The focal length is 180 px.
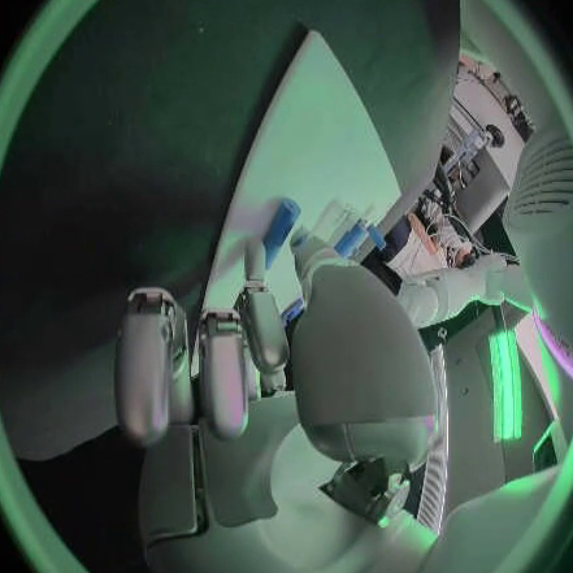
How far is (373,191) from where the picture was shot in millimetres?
216

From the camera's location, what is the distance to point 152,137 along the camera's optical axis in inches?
1.87

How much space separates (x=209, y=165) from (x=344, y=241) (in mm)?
174

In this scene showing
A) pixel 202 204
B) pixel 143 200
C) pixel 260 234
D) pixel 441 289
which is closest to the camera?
pixel 143 200

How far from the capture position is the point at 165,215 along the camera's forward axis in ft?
0.249

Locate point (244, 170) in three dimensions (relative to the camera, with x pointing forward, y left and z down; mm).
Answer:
(86, 23, -50)

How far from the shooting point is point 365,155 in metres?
0.139

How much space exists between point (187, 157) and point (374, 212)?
1.036 feet

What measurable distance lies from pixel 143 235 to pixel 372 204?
28.8cm

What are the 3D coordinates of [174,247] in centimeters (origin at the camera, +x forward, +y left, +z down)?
(9.4, 6.8, -1.9)

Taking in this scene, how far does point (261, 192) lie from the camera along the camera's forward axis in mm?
103

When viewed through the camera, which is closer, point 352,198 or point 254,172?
point 254,172

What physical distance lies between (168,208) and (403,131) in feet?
0.764

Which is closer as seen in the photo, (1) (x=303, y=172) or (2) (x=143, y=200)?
(2) (x=143, y=200)

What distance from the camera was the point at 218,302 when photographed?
0.537ft

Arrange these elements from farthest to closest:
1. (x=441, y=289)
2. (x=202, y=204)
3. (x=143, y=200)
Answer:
1. (x=441, y=289)
2. (x=202, y=204)
3. (x=143, y=200)

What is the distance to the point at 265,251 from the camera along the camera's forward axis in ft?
0.418

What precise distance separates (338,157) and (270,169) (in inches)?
2.48

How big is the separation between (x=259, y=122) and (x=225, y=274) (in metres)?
0.097

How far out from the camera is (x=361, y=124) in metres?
0.105

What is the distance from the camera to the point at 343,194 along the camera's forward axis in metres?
0.170

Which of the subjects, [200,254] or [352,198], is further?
[352,198]

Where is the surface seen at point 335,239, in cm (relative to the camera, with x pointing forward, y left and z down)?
(20.9, -6.1, -4.6)
